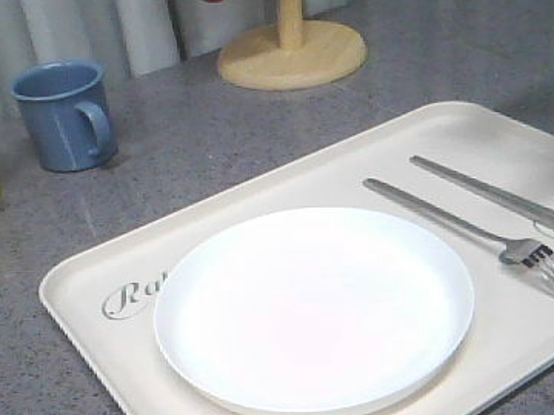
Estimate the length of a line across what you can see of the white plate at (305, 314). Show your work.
True size ≈ 18.0 cm
Opposite edges: (154, 315), (471, 315)
Size in pixels = 471 - 154 = 317 px
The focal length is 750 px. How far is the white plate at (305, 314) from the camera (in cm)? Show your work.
Depth = focal length * true size / size in pixels = 750 * 18.0 / 317 = 42.6 cm
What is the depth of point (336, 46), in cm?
75.8
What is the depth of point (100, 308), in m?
0.48
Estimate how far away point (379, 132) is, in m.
0.61
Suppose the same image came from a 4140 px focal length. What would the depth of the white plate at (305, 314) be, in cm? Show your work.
Depth = focal length * true size / size in pixels = 4140 * 18.0 / 317 = 235.1 cm
